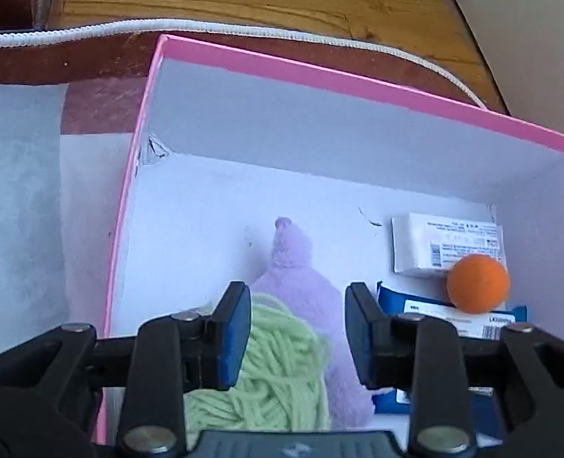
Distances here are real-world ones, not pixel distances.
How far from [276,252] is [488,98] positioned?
0.287 metres

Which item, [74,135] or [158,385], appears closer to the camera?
[158,385]

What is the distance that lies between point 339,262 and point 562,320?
15.5 cm

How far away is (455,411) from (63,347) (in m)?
0.072

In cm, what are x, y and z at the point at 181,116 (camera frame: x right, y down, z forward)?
(-5.5, -6.1, 26.5)

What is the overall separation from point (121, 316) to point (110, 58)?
147 mm

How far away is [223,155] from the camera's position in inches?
12.08

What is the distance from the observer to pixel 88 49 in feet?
0.814

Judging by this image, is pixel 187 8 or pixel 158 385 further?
pixel 187 8

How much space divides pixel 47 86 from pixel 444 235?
26.6cm

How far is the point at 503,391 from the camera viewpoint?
0.089m

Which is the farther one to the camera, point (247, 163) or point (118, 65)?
point (247, 163)

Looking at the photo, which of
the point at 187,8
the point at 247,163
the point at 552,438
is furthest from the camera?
the point at 187,8

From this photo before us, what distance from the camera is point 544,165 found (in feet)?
1.012

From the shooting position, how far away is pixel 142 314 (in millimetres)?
266

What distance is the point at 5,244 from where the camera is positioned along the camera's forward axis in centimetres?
25.3

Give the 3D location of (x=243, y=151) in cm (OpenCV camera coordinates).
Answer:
(-2.3, -4.7, 30.1)

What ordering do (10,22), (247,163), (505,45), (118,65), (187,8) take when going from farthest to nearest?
1. (505,45)
2. (187,8)
3. (247,163)
4. (118,65)
5. (10,22)

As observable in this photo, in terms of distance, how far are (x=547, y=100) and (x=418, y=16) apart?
152 millimetres

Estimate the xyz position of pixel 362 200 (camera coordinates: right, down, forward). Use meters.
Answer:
(0.054, -0.019, 0.336)

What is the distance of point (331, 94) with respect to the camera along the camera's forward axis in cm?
24.6

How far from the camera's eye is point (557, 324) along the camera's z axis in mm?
295

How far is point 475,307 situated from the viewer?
0.295m
